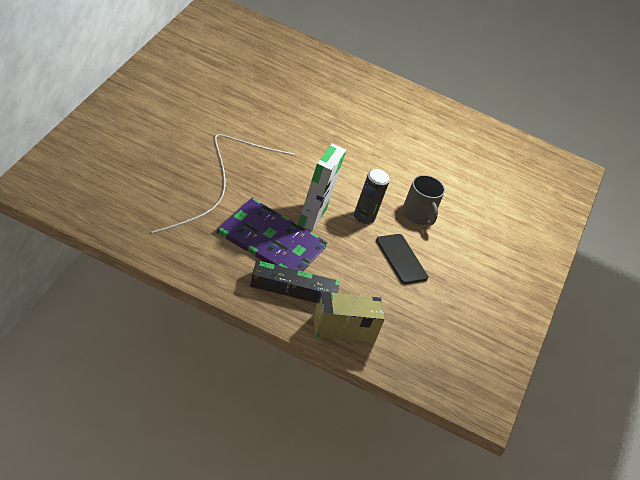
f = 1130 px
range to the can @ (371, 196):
2.60m
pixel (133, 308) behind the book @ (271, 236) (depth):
0.59m
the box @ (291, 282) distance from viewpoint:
2.42m
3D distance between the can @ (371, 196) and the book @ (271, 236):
0.25m
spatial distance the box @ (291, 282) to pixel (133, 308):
0.85m
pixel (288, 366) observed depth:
3.11m
